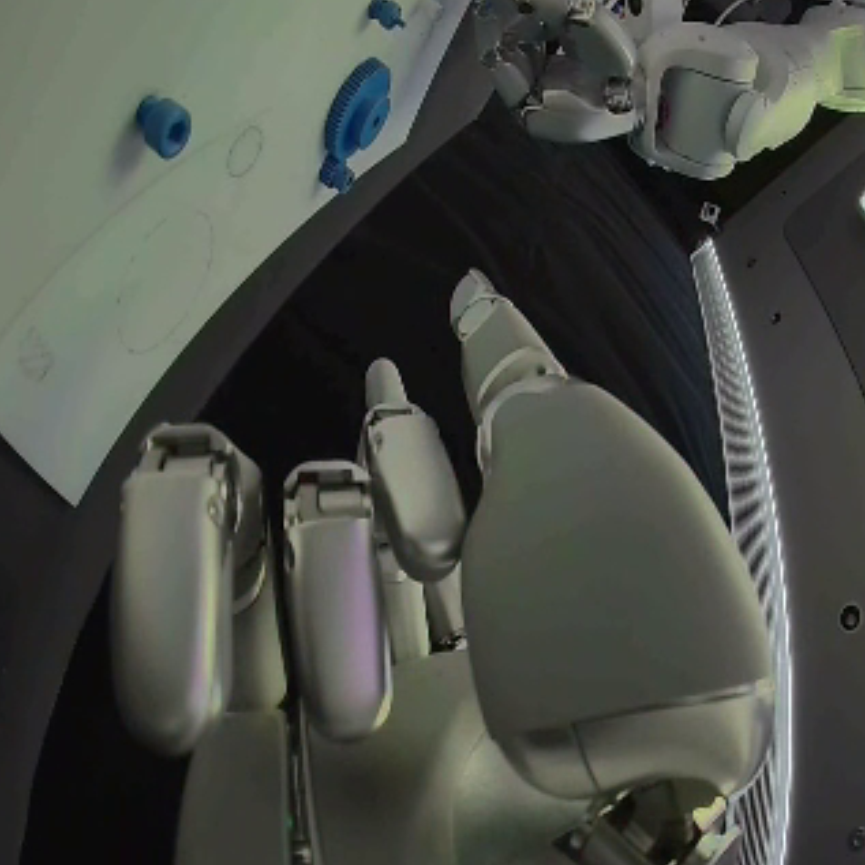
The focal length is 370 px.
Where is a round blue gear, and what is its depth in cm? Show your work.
Pixel: (361, 105)
Edges: (335, 160), (382, 64)
Size in the image = √((382 − 335)² + (160 − 64)²) = 107 px
Physical size ≈ 6.0 cm
Distance from the camera = focal length × physical size ÷ size in the image = 370 × 6.0 ÷ 107 = 20.7 cm
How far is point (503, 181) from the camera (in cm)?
124.4
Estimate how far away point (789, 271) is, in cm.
175.8
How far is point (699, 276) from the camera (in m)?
2.456
